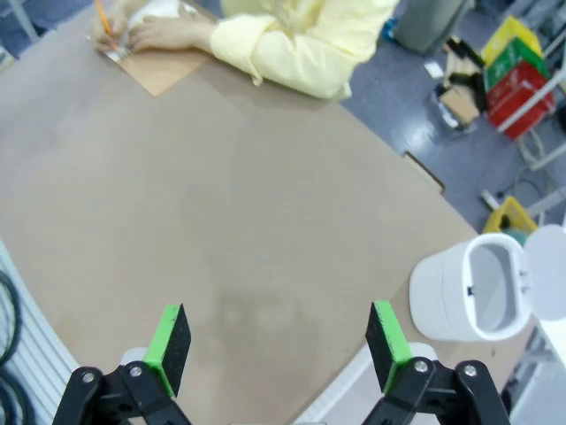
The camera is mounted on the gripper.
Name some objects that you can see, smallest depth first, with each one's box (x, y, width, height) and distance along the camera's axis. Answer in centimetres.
- white trash bin: [409, 226, 157, 116]; 42.1 cm
- yellow crate: [482, 196, 56, 39]; 140.2 cm
- red crate: [487, 60, 68, 79]; 141.5 cm
- green crate: [485, 38, 64, 53]; 152.0 cm
- gray trash can: [394, 0, 79, 56]; 161.3 cm
- yellow crate: [481, 16, 62, 50]; 162.7 cm
- white paper: [424, 62, 20, 17]; 185.8 cm

